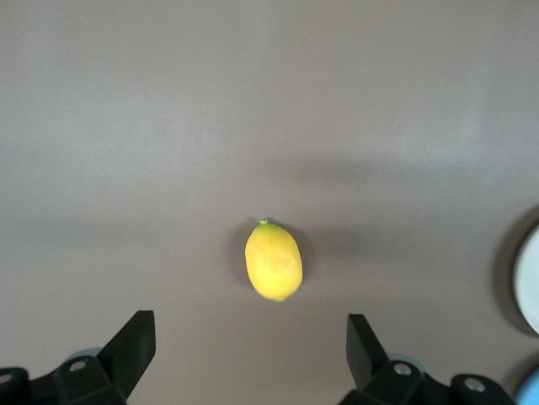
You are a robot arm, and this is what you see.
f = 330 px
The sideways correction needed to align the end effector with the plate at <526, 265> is 33.5 centimeters right.
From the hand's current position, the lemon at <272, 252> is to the right.
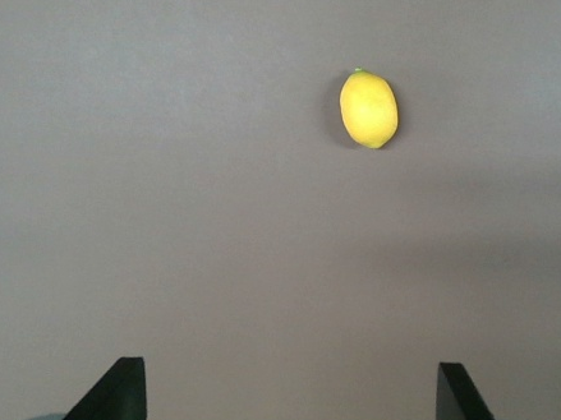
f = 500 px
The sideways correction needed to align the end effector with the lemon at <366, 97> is 5.7 centimeters right.
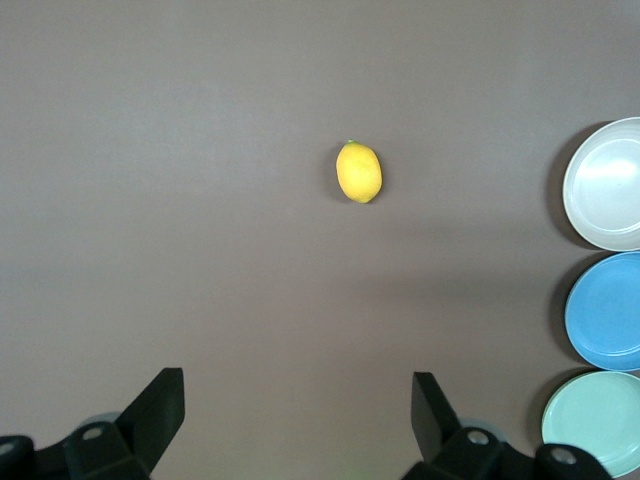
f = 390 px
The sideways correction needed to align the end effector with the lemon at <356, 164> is 5.7 centimeters right.
